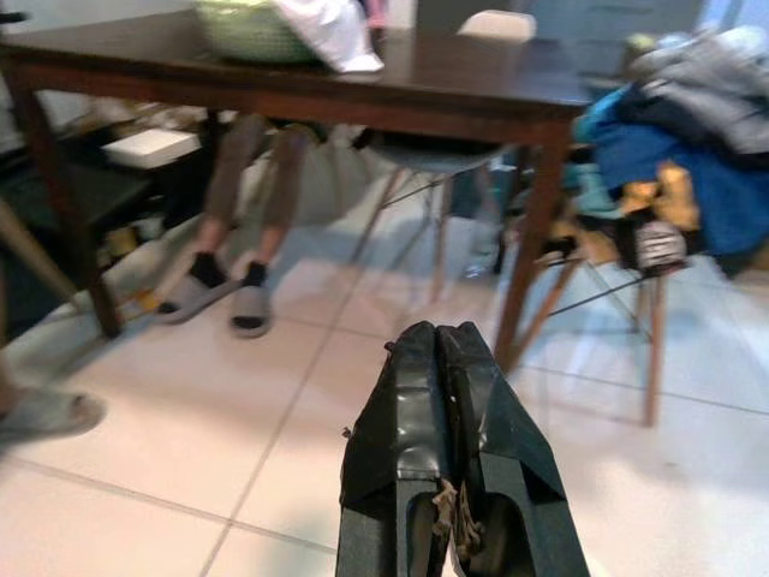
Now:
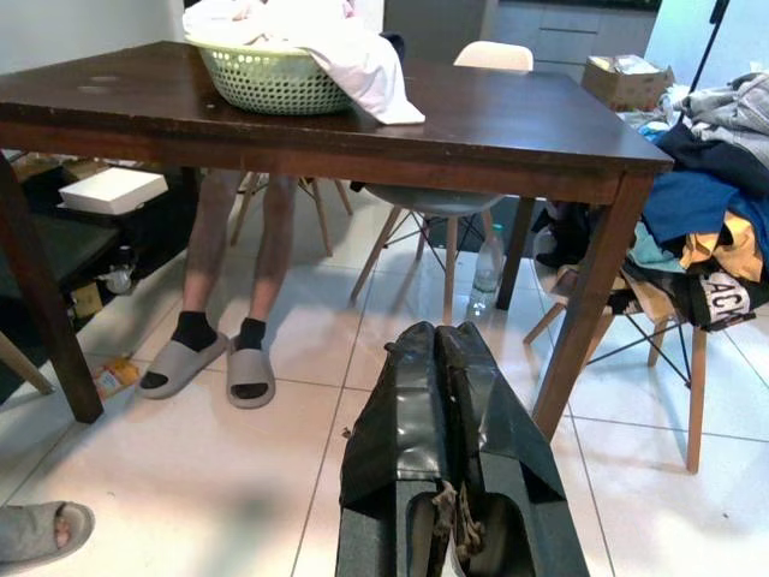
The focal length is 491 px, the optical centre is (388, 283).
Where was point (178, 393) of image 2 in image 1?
[188, 321]
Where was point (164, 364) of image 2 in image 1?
[176, 295]
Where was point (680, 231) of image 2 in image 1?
[623, 180]
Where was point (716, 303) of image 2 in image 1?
[653, 249]
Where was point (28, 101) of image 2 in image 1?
[59, 50]
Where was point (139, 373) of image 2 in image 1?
[158, 303]
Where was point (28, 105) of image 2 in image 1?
[58, 52]
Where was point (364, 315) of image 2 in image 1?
[364, 270]
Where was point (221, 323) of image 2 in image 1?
[234, 269]
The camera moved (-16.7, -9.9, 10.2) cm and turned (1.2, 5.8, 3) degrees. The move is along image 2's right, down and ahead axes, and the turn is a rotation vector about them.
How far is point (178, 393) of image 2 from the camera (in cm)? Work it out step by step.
Match in image 1: (188, 321)
Lens distortion: small
Without the rotation = (188, 321) rotated by (-1.2, -5.8, -3) degrees = (130, 346)
Parallax in x = 130 - 178 = -48 px
Pixels from centre = 130 - 388 = -258 px
Depth = (focal length · move right - pixels from centre · move ahead) / parallax = (491 · (-16.7) - (-258) · 10.2) / (-48) = (-8199.7 - (-2631.6)) / (-48) = -5568.1 / (-48) = 116.0 cm
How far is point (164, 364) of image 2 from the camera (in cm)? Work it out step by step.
Match in image 1: (176, 295)
Lens distortion: small
Without the rotation = (176, 295) rotated by (-1.2, -5.8, -3) degrees = (115, 319)
Parallax in x = 115 - 164 = -49 px
Pixels from centre = 115 - 388 = -273 px
Depth = (focal length · move right - pixels from centre · move ahead) / parallax = (491 · (-16.7) - (-273) · 10.2) / (-49) = (-8199.7 - (-2784.6)) / (-49) = -5415.1 / (-49) = 110.5 cm
